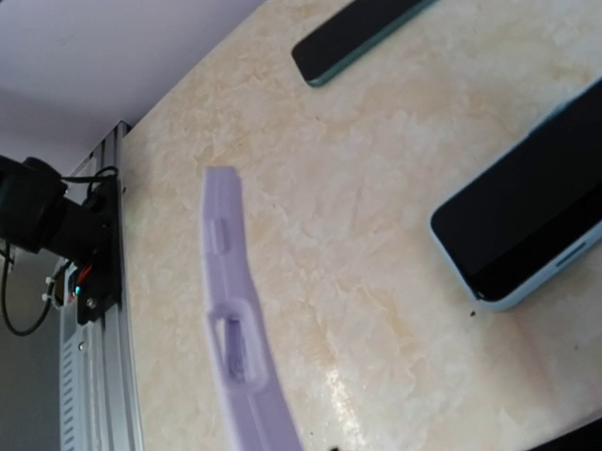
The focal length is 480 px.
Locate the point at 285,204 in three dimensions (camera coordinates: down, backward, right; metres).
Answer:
(-0.017, -0.380, -0.009)

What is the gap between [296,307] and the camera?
0.33 m

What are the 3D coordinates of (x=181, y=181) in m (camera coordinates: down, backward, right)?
(-0.046, -0.495, -0.121)

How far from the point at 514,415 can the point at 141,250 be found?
15.30 inches

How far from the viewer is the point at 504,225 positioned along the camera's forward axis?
0.811 feet

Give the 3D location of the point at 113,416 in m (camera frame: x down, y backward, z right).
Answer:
(0.172, -0.398, -0.164)

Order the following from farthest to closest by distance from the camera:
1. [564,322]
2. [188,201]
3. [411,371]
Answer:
[188,201]
[411,371]
[564,322]

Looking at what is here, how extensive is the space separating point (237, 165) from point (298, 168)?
0.260ft

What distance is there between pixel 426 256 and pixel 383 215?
0.05m

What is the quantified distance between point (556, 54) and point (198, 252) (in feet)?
1.06

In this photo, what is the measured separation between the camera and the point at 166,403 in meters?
0.36

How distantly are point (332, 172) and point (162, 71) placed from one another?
38.5 centimetres

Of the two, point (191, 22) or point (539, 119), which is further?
point (191, 22)

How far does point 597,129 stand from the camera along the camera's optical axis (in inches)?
9.22

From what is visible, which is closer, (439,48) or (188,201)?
(439,48)

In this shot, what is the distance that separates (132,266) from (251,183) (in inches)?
6.58

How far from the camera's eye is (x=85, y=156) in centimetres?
70.6

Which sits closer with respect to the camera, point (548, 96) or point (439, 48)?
point (548, 96)

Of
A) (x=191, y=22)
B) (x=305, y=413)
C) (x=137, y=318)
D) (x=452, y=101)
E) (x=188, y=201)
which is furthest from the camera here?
(x=191, y=22)

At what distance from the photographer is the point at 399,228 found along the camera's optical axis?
0.996 ft

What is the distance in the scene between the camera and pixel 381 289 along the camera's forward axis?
292 mm

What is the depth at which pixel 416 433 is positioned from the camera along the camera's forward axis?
239 mm

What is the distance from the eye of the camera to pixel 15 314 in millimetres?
633
